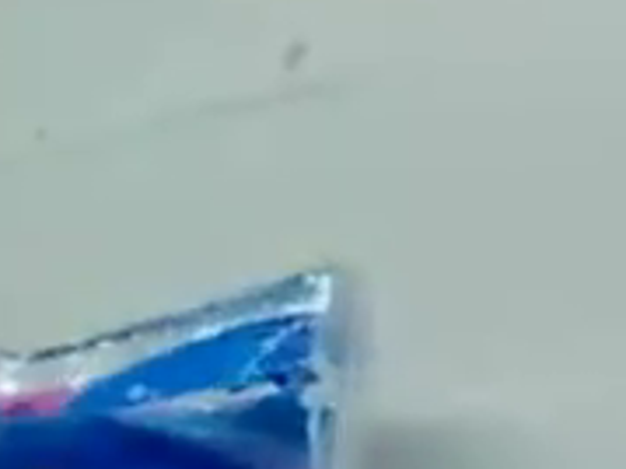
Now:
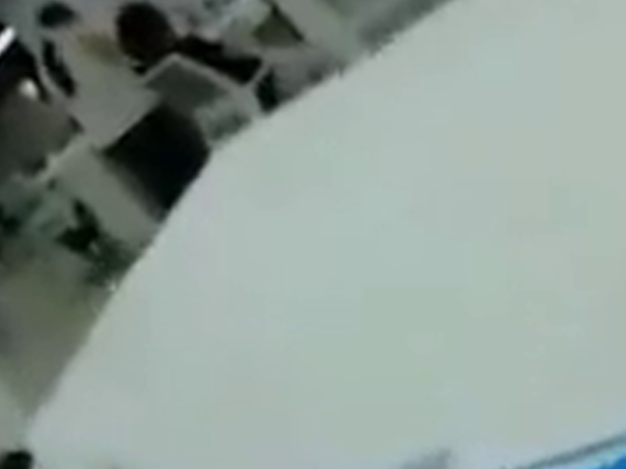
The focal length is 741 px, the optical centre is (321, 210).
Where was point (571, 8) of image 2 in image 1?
out of view
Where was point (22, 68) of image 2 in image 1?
out of view
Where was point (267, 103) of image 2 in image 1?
out of view
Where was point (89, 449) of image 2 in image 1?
out of view
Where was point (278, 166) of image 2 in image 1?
out of view
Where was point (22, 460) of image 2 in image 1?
out of view
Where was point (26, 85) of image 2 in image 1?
out of view
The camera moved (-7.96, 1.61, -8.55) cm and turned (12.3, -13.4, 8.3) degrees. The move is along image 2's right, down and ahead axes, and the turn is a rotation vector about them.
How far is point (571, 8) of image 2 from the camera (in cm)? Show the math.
In image 1: out of view, so can't triangulate
Depth by eye: about 70.5 cm
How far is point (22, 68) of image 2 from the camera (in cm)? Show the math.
In image 1: out of view, so can't triangulate
Depth by eye: about 472.9 cm
